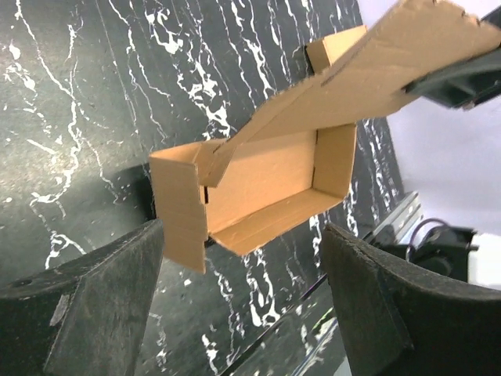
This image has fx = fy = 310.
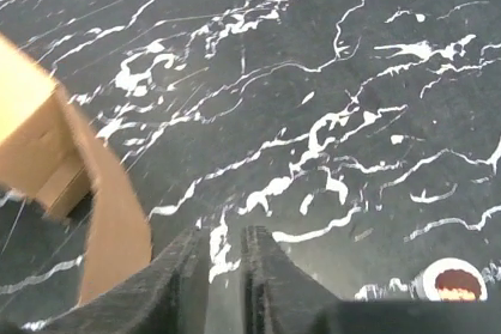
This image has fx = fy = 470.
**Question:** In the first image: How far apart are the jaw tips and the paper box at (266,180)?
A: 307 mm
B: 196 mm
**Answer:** B

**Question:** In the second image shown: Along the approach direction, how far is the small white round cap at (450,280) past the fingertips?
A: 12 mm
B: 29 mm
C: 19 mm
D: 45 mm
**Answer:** B

